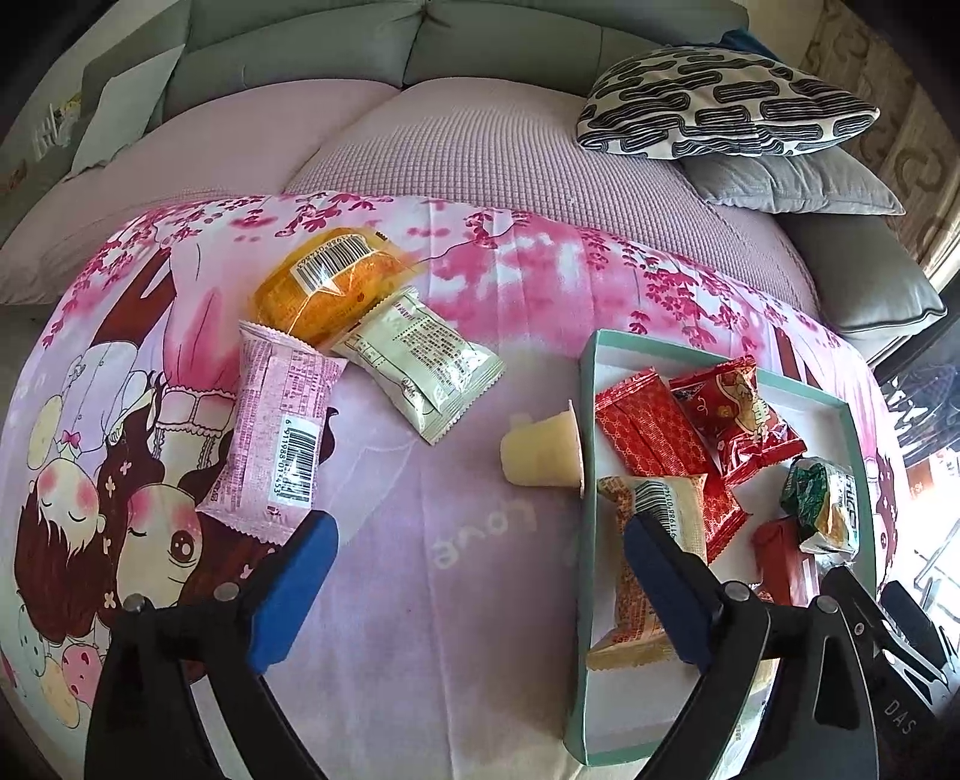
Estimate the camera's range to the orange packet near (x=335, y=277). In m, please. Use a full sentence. The range from the camera to the orange packet near (x=335, y=277) is 0.179 m.
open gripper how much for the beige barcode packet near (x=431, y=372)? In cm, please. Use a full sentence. The beige barcode packet near (x=431, y=372) has a width of 5.1 cm.
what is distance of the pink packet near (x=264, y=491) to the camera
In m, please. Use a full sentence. Measured from the camera, the pink packet near (x=264, y=491) is 0.134 m away.
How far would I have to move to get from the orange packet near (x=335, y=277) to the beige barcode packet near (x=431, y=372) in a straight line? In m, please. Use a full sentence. Going straight from the orange packet near (x=335, y=277) to the beige barcode packet near (x=431, y=372) covers 0.075 m.
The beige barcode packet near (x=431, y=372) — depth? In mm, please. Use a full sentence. The depth of the beige barcode packet near (x=431, y=372) is 186 mm.
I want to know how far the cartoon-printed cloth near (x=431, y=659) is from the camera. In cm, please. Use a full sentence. The cartoon-printed cloth near (x=431, y=659) sits 14.0 cm from the camera.
